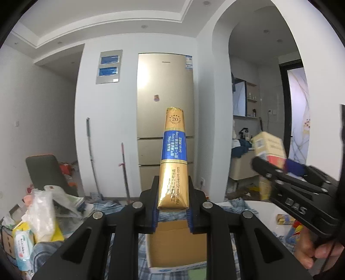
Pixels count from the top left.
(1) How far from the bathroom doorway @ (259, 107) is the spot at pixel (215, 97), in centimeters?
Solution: 122.2 centimeters
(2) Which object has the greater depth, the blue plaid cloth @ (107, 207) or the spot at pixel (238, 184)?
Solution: the spot at pixel (238, 184)
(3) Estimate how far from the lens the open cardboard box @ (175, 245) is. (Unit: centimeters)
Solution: 32.7 centimeters
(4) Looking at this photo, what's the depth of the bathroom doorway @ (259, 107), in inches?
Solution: 74.8 inches
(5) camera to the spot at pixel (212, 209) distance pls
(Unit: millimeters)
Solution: 71 millimeters
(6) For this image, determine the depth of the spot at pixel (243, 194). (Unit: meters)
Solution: 1.819 meters
